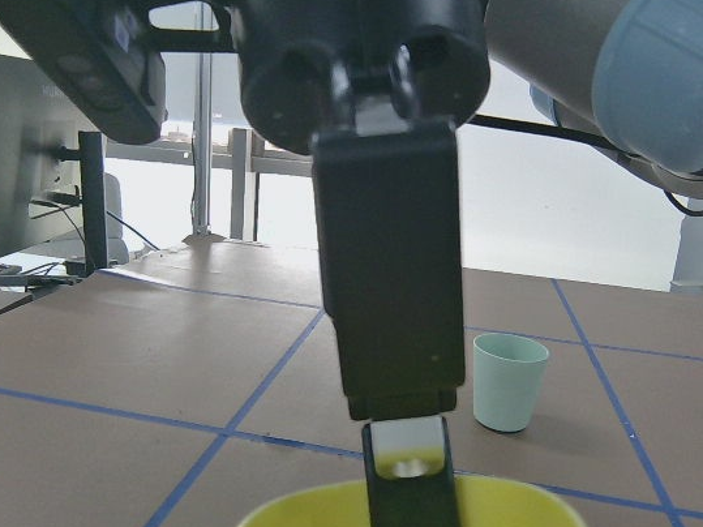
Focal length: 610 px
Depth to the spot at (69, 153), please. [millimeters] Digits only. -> 1116
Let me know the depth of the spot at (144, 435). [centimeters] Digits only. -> 56.5
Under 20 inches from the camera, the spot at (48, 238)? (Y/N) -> N.
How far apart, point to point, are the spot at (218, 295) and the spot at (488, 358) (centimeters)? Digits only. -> 51.8
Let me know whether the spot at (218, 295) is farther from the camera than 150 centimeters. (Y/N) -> N.
